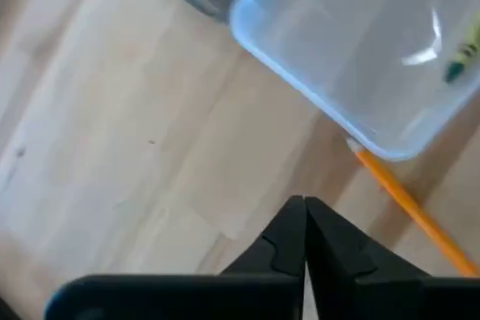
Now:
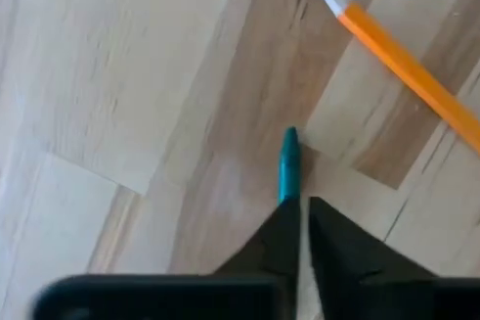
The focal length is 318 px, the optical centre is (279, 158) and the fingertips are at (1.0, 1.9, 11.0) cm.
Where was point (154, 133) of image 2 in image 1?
[247, 203]
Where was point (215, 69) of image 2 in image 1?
[284, 176]
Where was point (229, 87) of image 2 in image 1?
[290, 185]
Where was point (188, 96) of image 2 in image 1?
[268, 187]
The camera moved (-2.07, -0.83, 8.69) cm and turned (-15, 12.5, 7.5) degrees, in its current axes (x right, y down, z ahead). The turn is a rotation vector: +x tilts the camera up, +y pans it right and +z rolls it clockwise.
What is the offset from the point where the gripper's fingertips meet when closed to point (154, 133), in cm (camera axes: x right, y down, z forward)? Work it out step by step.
In image 1: (247, 203)
Lens distortion: small
Without the rotation = (247, 203) rotated by (15, -12.5, -7.5) degrees = (175, 128)
Parallax in x = 175 - 154 = 21 px
Pixels from centre = 175 - 279 = -104 px
Depth = (focal length * move right - pixels from centre * move ahead) / parallax = (318 * (-2.07) - (-104) * 8.69) / 21 = (-658.26 - (-903.76)) / 21 = 245.5 / 21 = 11.7 cm
Right of the camera = (x - centre x) * depth / focal length = (154 - 279) * 11.7 / 318 = -4.6 cm
Down from the camera = (y - centre y) * depth / focal length = (133 - 158) * 11.7 / 318 = -0.9 cm
Offset = (right, down, depth) - fingertips = (-4.6, -0.9, 11.7) - (1.0, 1.9, 11.0) = (-5.6, -2.8, 0.7) cm
Would closing now pinch that exact spot? no
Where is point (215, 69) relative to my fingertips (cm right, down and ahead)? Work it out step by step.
In image 1: (284, 176)
Lens distortion: small
Without the rotation = (284, 176) rotated by (15, -12.5, -7.5) degrees = (210, 95)
Parallax in y = 95 - 69 = 26 px
Pixels from centre = 95 - 158 = -63 px
Depth = (focal length * move down - pixels from centre * move ahead) / parallax = (318 * (-0.83) - (-63) * 8.69) / 26 = (-263.94 - (-547.47)) / 26 = 283.53 / 26 = 10.9 cm
Right of the camera = (x - centre x) * depth / focal length = (215 - 279) * 10.9 / 318 = -2.2 cm
Down from the camera = (y - centre y) * depth / focal length = (69 - 158) * 10.9 / 318 = -3.1 cm
Offset = (right, down, depth) - fingertips = (-2.2, -3.1, 10.9) - (1.0, 1.9, 11.0) = (-3.2, -5.0, -0.1) cm
Would closing now pinch that exact spot? no
